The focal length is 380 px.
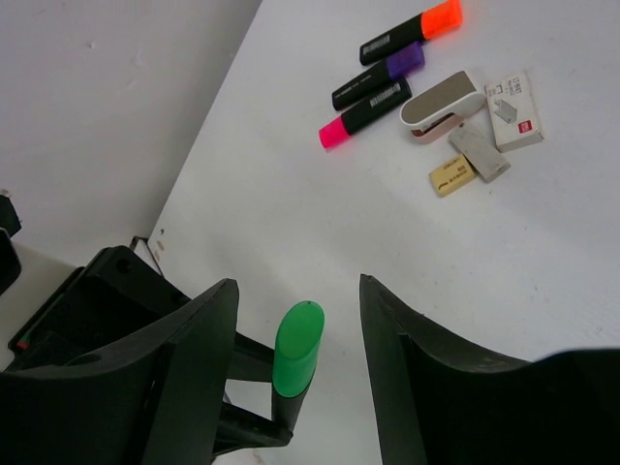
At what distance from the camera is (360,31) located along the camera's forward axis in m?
0.419

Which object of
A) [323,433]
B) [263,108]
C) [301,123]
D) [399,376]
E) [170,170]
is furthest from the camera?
[170,170]

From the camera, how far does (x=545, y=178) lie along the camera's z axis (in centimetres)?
27.7

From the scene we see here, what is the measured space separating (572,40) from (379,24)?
0.622 feet

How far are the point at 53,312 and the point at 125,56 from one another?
19.32 inches

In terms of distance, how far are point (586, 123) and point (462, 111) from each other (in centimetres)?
8.6

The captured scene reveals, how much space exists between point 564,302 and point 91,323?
290mm

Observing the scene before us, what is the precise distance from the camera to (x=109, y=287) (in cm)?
19.0

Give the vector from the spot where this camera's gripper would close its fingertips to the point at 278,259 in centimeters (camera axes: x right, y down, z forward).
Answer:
(-3.4, 0.9, 30.2)

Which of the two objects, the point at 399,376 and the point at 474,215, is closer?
the point at 399,376

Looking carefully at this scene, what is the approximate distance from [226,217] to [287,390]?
0.409 meters

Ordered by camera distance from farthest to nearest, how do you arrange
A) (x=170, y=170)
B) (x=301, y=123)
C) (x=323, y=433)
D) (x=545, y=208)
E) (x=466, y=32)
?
(x=170, y=170)
(x=301, y=123)
(x=323, y=433)
(x=466, y=32)
(x=545, y=208)

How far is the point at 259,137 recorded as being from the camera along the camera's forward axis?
0.510 m

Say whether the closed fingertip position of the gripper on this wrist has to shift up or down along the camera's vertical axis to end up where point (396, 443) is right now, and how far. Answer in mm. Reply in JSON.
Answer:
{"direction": "down", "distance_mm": 27}

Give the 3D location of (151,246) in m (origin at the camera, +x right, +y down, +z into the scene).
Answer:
(-0.281, 0.020, 0.668)

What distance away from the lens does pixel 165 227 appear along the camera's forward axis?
646 mm

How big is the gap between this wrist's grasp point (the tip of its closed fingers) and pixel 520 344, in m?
0.206

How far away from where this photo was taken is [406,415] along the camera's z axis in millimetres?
76

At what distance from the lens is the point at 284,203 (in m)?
0.459

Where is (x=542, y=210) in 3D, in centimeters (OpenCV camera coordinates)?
(16.8, -1.8, 27.5)

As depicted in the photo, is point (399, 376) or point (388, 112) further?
point (388, 112)

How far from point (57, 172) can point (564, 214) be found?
644 mm

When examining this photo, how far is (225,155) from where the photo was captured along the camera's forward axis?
1.831ft

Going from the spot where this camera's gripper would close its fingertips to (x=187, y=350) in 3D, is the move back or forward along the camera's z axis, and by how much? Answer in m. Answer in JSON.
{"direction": "back", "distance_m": 0.061}

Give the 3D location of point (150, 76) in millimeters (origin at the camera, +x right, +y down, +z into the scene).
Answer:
(-245, -242, 577)

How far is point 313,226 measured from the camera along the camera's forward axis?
42.2 centimetres

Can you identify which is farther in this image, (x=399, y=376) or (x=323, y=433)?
(x=323, y=433)
